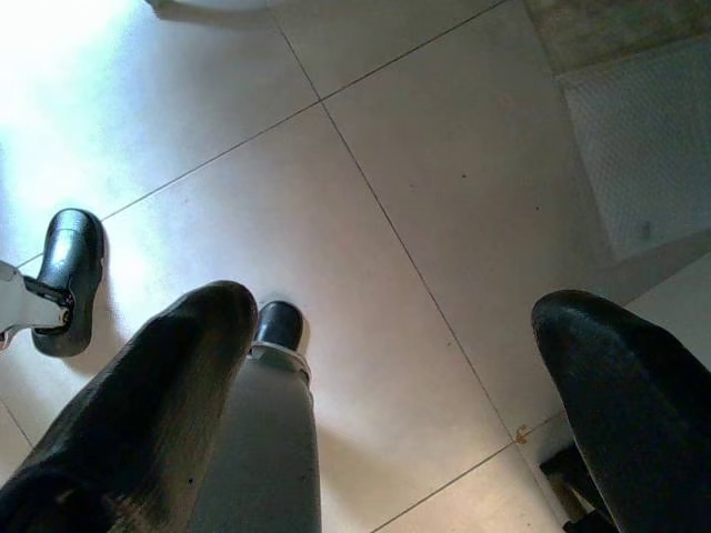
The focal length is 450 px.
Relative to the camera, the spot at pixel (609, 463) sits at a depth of 7.5 cm.
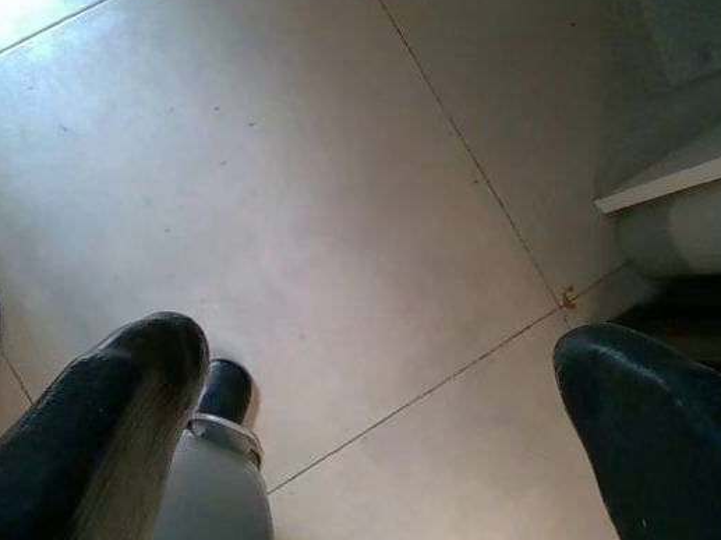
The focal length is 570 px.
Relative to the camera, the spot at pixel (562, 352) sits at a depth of 10.0 cm.
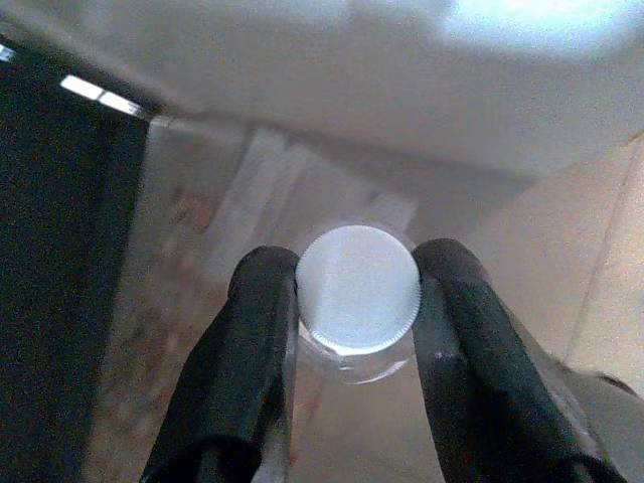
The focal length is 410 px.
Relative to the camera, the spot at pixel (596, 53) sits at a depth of 20.9 cm.
